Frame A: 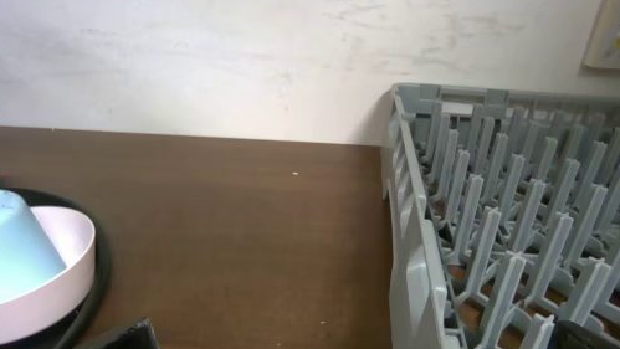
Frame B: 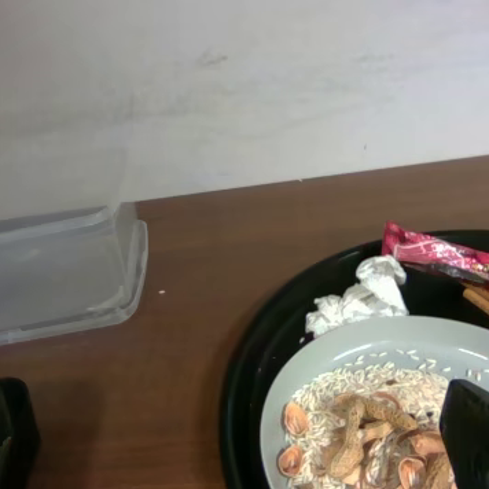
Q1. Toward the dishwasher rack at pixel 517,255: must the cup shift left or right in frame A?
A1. right

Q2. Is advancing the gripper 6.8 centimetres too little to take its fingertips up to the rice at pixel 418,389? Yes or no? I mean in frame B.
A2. yes

